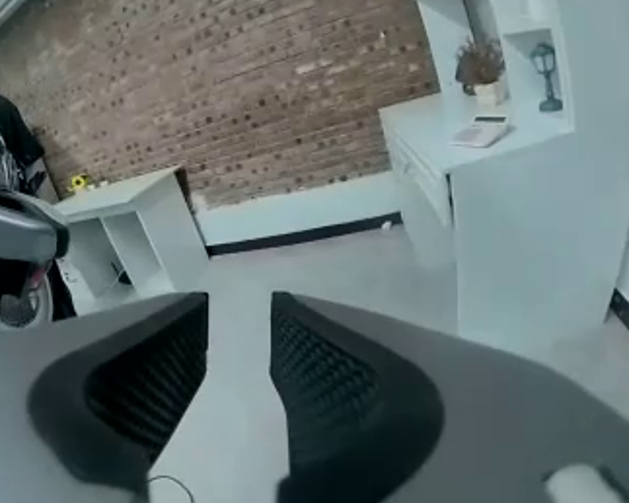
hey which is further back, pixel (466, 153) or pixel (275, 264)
It's pixel (275, 264).
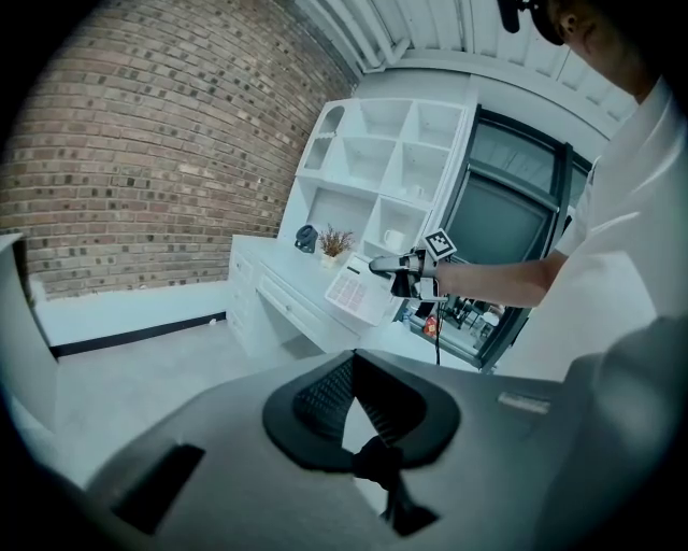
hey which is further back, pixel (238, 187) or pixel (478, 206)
It's pixel (478, 206).
